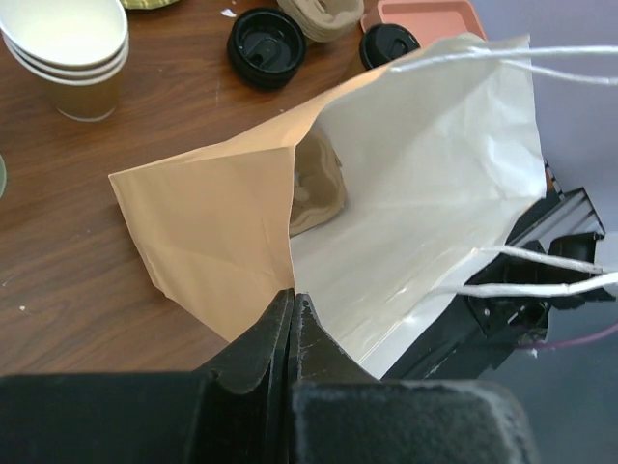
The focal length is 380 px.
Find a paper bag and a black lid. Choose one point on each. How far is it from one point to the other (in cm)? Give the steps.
Paper bag: at (432, 134), depth ≈ 29.7 cm
Black lid: at (266, 47), depth ≈ 45.8 cm
Offset in the image plane ≈ 21.3 cm
Depth offset = 45.8 - 29.7 = 16.1 cm
Total distance = √(offset in the image plane² + depth offset²) = √(21.3² + 16.1²) = 26.7 cm
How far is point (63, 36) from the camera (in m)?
0.285
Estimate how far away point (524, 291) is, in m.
0.514
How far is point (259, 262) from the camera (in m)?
0.165
